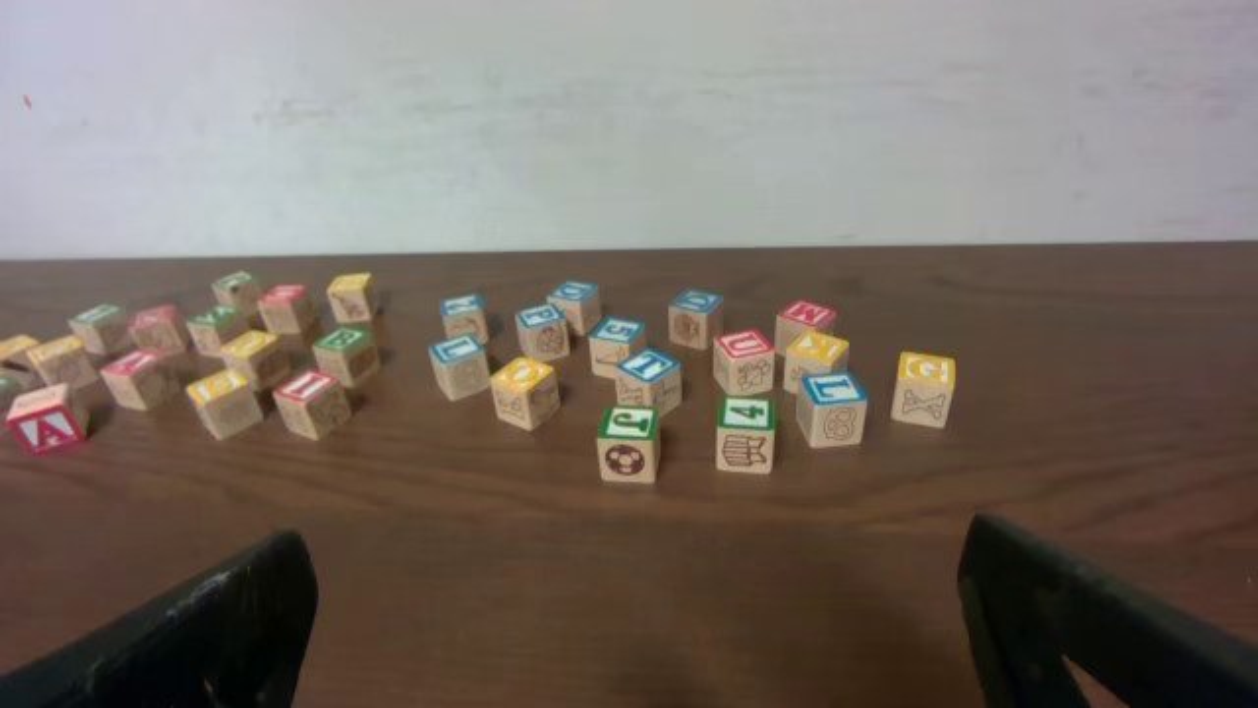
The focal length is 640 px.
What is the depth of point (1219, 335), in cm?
43.1
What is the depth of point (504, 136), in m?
0.58
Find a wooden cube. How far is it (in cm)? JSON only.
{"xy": [631, 421], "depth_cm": 34.7}
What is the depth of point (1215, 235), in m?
0.55
